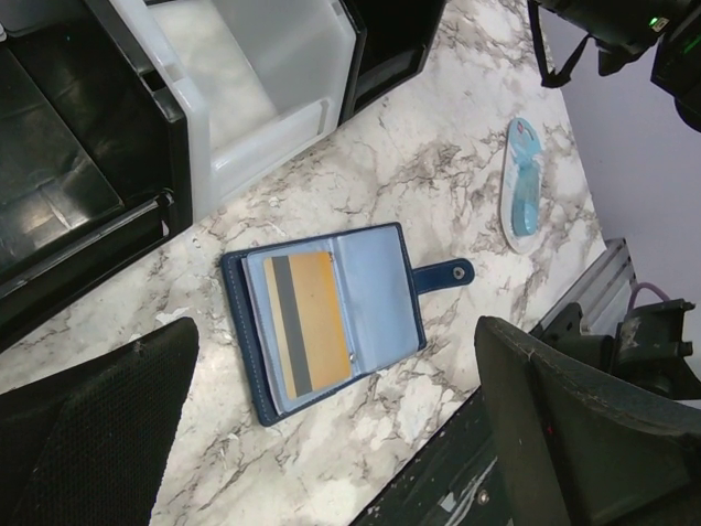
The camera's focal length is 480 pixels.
Question: Should the end effector go left or right so it's aligned with the card holder at (379, 286)?
Answer: right

Question: Sideways adjustment for the gold credit card at (301, 277), in millimetres? Roughly is fine. Use signs: + is left.
Answer: 28

Question: Report the distance the card holder at (379, 286) lies ahead of the fingertips along the gripper's heading. Use millimetres. Roughly is fine.
Answer: 131

Question: With 200 millimeters more along my pointing direction, would I still be short of the gold credit card at (301, 277)? Answer yes or no.
Answer: No.

